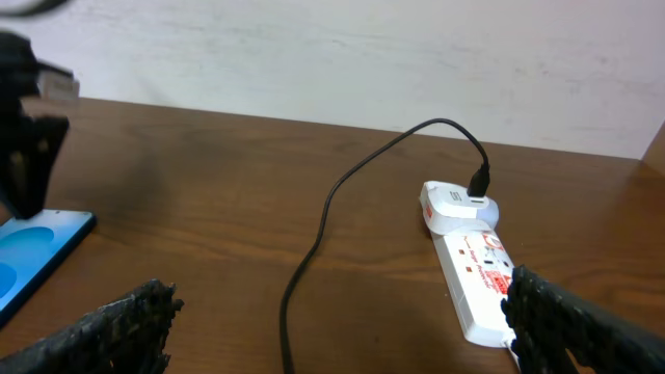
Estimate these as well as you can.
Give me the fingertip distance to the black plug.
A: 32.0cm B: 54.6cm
A
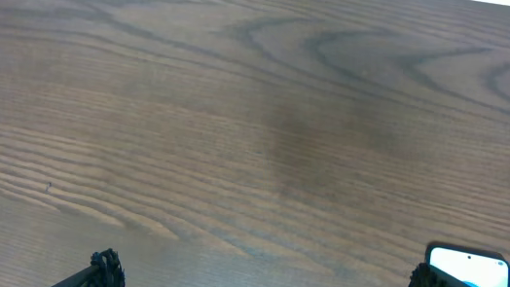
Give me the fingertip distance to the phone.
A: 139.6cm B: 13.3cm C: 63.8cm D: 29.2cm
D
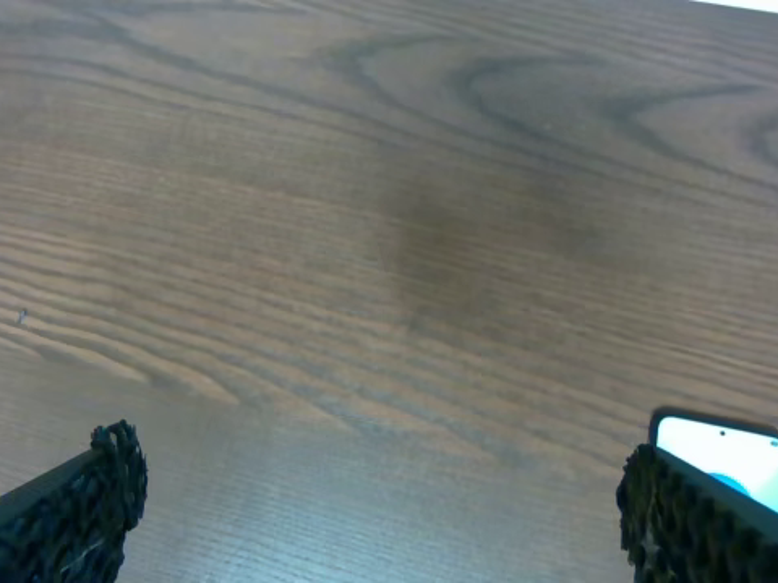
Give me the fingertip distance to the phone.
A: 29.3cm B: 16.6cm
A
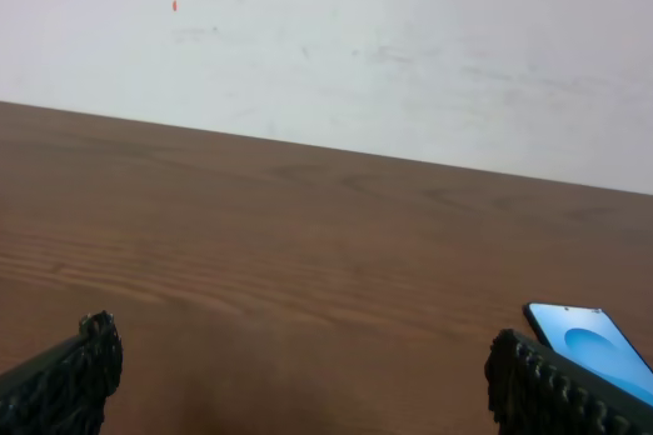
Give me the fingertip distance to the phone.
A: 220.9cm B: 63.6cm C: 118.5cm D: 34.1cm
D
